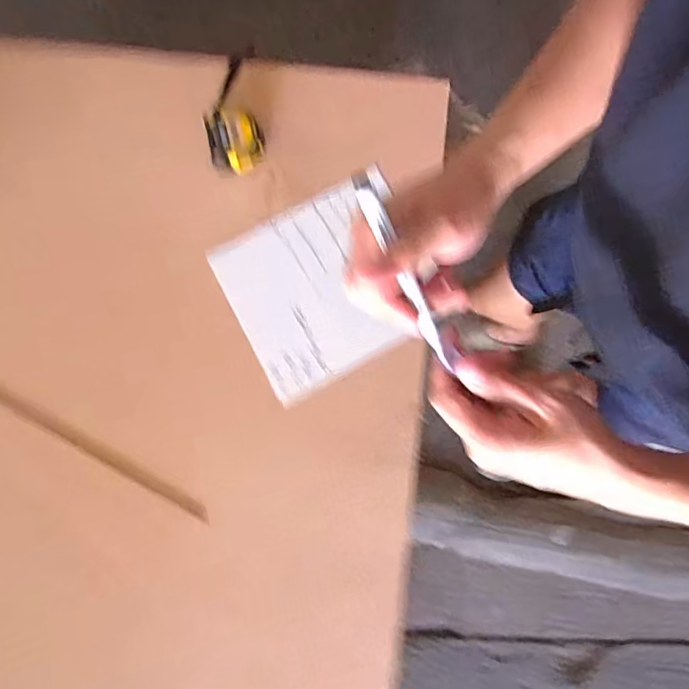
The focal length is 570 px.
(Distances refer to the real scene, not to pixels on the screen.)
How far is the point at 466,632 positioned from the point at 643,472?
1.101 meters

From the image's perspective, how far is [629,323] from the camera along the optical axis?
463 mm

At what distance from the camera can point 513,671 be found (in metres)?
1.262

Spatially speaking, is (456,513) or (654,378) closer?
(654,378)

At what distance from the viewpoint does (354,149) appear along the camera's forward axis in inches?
29.52

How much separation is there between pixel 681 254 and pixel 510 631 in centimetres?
117.9

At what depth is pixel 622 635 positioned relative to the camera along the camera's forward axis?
1.262 meters

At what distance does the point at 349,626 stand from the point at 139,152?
649 mm

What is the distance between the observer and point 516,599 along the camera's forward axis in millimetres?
1291

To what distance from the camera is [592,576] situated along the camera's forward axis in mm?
1283

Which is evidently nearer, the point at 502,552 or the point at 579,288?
the point at 579,288

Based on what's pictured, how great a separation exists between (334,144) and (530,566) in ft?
3.398

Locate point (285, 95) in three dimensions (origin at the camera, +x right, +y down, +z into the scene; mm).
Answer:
(-72, -323, 735)

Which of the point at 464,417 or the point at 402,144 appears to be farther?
the point at 402,144

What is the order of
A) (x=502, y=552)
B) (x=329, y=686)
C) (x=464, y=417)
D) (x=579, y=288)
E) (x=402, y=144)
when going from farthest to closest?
(x=502, y=552), (x=402, y=144), (x=329, y=686), (x=579, y=288), (x=464, y=417)

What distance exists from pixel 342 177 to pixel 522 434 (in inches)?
19.54

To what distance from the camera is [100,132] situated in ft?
2.510

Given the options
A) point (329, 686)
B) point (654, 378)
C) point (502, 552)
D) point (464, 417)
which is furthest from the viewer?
point (502, 552)

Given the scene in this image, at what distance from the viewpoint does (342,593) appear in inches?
25.87

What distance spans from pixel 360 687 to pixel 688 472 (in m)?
0.450

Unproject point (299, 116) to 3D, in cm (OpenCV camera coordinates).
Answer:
(-5.5, -29.9, 74.2)

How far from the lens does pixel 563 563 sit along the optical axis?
1.286 metres

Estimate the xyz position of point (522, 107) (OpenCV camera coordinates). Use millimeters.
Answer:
(124, -164, 382)
